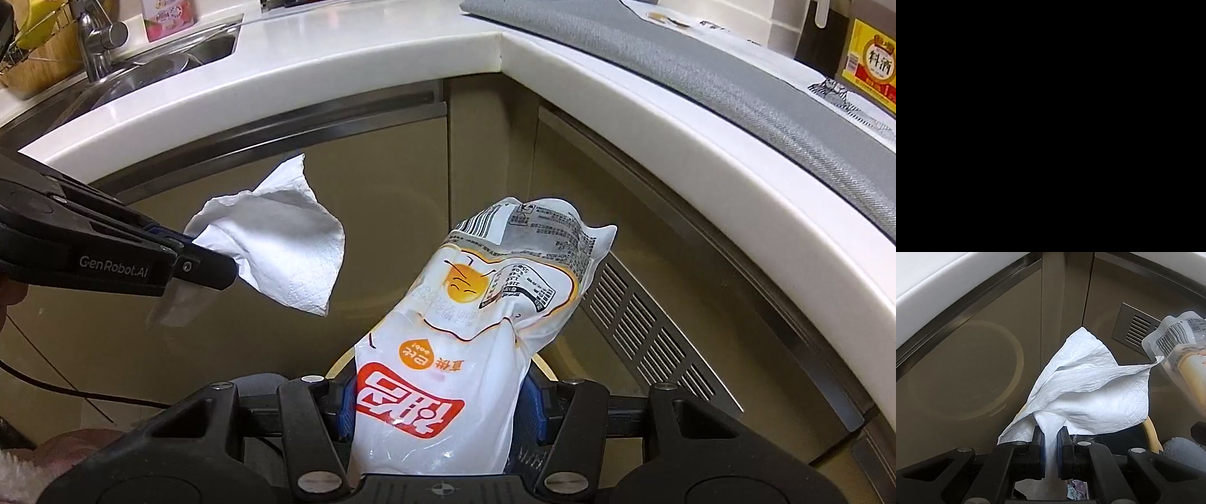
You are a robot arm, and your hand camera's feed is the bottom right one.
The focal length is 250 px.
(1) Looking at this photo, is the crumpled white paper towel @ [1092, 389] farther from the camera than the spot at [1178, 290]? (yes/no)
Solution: No.
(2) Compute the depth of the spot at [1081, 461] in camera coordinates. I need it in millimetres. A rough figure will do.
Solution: About 95 mm.
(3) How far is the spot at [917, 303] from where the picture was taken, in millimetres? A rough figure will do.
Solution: It's 166 mm away.
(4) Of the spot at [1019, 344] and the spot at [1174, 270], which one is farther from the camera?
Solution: The spot at [1019, 344] lies farther out.
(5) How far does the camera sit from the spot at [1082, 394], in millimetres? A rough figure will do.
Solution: Roughly 136 mm.
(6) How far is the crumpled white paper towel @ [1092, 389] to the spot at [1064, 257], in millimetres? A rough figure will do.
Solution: Just about 288 mm.
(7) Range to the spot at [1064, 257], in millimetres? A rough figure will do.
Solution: That's 352 mm.
